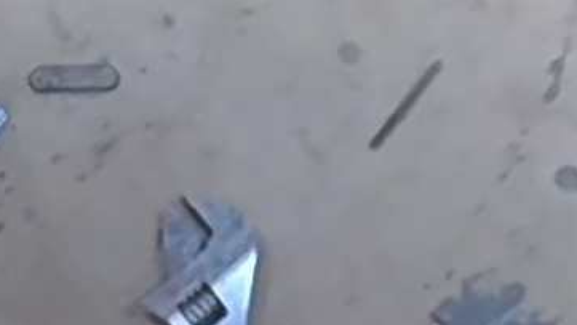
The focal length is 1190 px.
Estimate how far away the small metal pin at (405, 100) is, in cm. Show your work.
Edges: (440, 61), (370, 150)
Real size ≈ 9.0 cm
Apparent size = √((440 - 370)² + (150 - 61)²) = 113 px
Depth = focal length · real size / apparent size = 1190 · 9.0 / 113 = 94.8 cm
